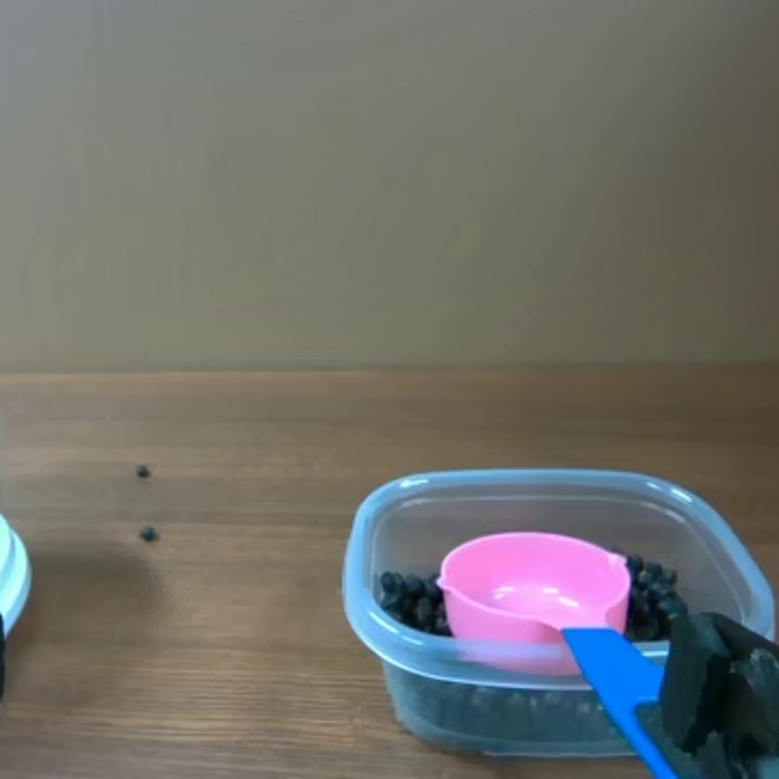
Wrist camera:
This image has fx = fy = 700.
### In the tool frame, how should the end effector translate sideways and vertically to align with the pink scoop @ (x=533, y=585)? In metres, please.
You'd move 0.078 meters right and 0.128 meters down.

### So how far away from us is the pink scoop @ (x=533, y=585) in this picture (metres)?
Looks like 0.297 meters.

